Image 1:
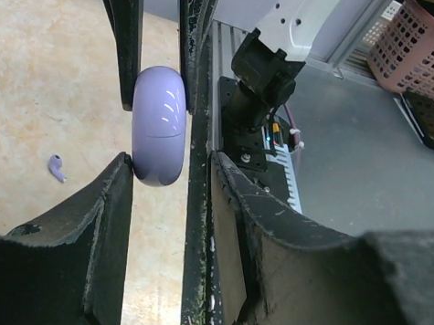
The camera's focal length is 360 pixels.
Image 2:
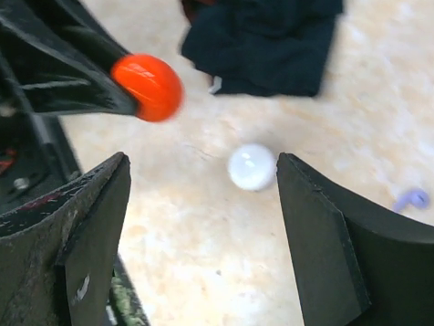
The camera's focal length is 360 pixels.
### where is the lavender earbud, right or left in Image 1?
Left.

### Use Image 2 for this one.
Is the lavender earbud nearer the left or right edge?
Right.

